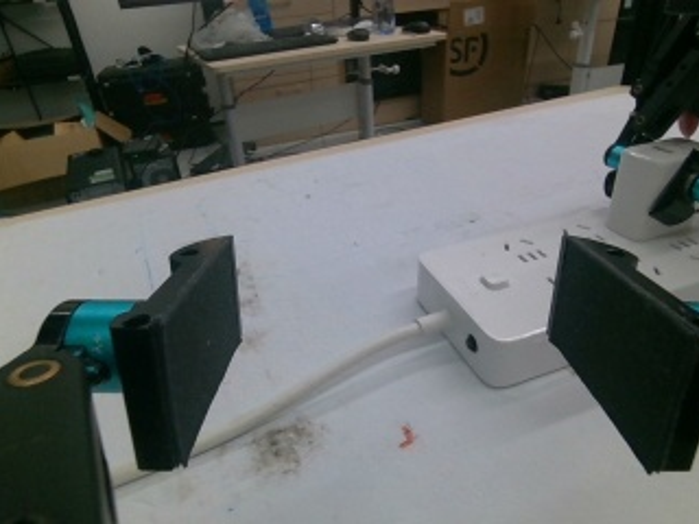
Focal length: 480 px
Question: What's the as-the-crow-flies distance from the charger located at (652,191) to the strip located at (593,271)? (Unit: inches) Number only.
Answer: 8.2

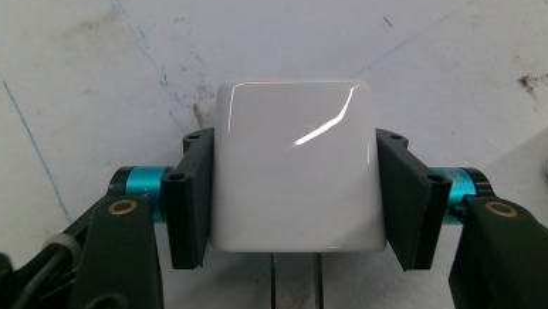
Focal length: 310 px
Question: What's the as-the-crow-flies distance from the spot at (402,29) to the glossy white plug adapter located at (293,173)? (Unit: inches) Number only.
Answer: 3.6

